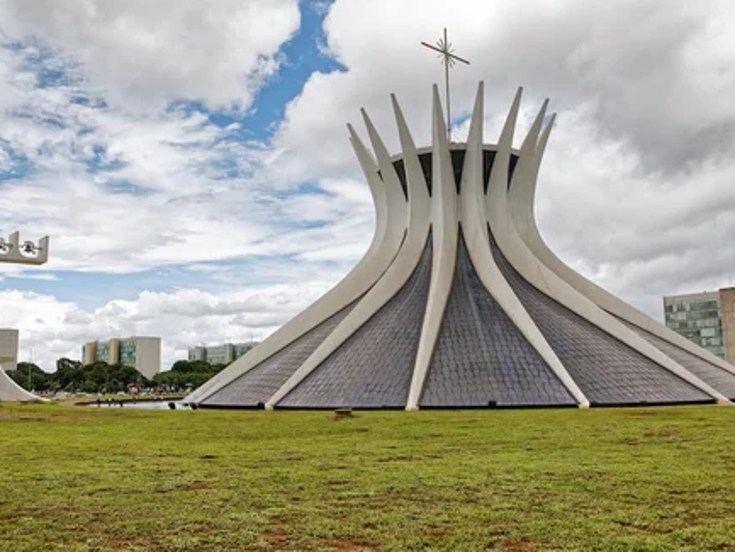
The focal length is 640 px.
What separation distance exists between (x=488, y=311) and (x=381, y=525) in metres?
25.5

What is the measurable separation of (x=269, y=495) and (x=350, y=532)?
6.74 feet

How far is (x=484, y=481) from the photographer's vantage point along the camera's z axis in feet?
27.8

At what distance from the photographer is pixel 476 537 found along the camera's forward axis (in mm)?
5669

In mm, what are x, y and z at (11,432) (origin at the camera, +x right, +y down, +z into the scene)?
(-9488, 4154, 16370)

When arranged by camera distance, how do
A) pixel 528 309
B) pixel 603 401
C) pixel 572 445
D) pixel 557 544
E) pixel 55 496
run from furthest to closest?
1. pixel 528 309
2. pixel 603 401
3. pixel 572 445
4. pixel 55 496
5. pixel 557 544

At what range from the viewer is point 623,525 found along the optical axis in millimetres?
6107

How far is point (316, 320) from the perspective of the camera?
1344 inches

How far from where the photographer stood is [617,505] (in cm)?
697

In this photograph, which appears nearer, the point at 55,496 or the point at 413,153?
the point at 55,496

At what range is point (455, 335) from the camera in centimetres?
2966

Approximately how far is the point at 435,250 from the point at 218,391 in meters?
13.4

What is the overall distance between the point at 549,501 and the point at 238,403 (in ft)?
77.2

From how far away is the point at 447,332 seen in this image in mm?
29959

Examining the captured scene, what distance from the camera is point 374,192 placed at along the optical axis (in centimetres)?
3839

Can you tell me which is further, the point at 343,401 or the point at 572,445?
the point at 343,401

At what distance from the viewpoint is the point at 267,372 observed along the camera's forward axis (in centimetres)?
3079

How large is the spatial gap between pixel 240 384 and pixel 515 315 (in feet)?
44.5

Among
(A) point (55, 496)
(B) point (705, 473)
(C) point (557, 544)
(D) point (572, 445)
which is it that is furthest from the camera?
(D) point (572, 445)

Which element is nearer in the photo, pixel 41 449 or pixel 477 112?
pixel 41 449

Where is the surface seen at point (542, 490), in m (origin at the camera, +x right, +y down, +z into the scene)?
(2.11, 2.59, 7.84)

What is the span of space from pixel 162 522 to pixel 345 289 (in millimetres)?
28810

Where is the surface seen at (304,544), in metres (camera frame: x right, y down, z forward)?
(-0.55, 2.34, 5.50)
